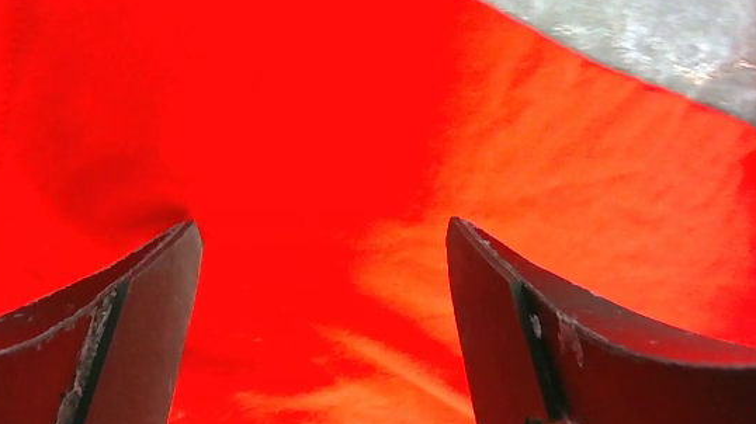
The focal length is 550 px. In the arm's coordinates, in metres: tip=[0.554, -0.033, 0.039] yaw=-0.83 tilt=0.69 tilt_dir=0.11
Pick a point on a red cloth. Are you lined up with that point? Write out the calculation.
Red cloth: pixel (139, 48)
Where the gripper would land if it went straight down: (288, 201)
Offset right in the image ≈ -0.038 m
Offset up in the image ≈ 0.050 m
Image right, in the arm's axes = (cos(yaw), sin(yaw)) = (cos(-0.83), sin(-0.83)) = (0.675, -0.738)
Image up, in the arm's axes = (-sin(yaw), cos(yaw)) = (0.738, 0.675)
Move = offset right · image right + offset up · image up = -0.038 · (0.675, -0.738) + 0.050 · (0.738, 0.675) = (0.011, 0.062) m
Goal = tip + move = (0.554, -0.033) + (0.011, 0.062) = (0.565, 0.029) m
Distance to move = √(0.011² + 0.062²) = 0.063 m
Lined up (within 0.02 m)? 0.063 ≥ 0.02, so no
